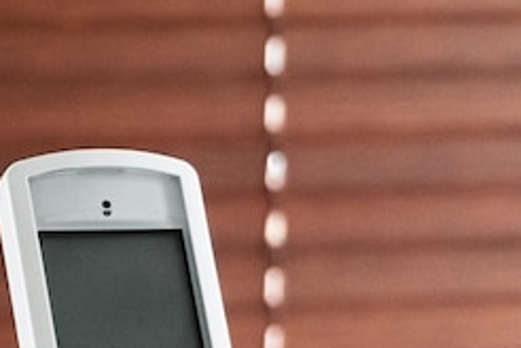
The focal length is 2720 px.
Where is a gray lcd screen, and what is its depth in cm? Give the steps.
Position in the image: (121, 296)
Edge pixels: (43, 253), (204, 346)
Size in pixels = √((204 - 43)² + (346 - 253)²) = 186 px
Real size ≈ 4.3 cm
Depth = focal length · real size / size in pixels = 2720 · 4.3 / 186 = 62.9 cm
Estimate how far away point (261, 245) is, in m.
0.84
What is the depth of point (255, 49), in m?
0.83
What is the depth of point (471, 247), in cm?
85.4
